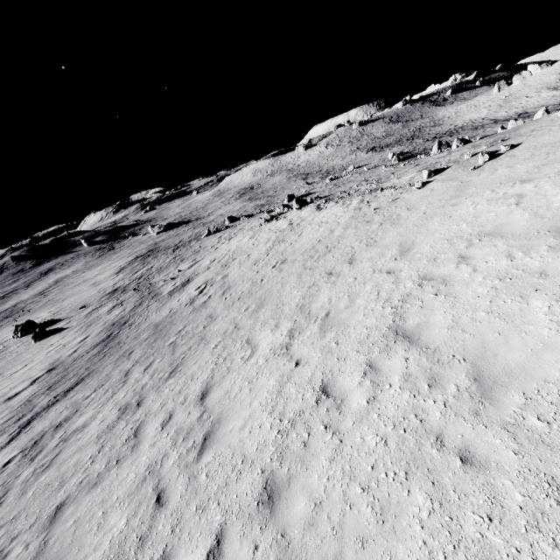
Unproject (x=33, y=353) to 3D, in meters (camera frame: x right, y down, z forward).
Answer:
(-17.10, 5.13, 19.44)

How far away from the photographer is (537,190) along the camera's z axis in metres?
8.19

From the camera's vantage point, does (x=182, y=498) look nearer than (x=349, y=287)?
Yes

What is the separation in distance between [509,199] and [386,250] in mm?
3840

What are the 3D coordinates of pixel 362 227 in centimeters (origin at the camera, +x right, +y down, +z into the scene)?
(407, -260, 1377)

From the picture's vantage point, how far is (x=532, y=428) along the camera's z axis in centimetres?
382

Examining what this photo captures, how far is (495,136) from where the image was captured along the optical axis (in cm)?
1727

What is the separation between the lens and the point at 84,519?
628cm

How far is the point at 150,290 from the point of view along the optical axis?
76.9 feet

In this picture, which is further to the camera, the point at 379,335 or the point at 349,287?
the point at 349,287

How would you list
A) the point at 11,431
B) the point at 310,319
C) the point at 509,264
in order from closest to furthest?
the point at 509,264, the point at 310,319, the point at 11,431

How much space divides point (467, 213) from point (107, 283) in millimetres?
39377

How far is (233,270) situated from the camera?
1841 cm

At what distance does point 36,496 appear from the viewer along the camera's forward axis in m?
7.54

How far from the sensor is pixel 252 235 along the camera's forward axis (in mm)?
27031

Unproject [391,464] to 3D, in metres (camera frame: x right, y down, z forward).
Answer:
(1.73, 2.85, 4.34)

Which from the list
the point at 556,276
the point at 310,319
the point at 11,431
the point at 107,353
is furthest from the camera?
the point at 107,353

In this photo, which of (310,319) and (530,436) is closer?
(530,436)

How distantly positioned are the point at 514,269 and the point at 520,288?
0.71m

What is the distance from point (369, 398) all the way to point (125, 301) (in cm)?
2302

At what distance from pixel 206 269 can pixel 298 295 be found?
1304 centimetres

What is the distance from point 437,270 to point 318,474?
5.94 metres

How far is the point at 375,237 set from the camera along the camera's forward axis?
38.9 ft
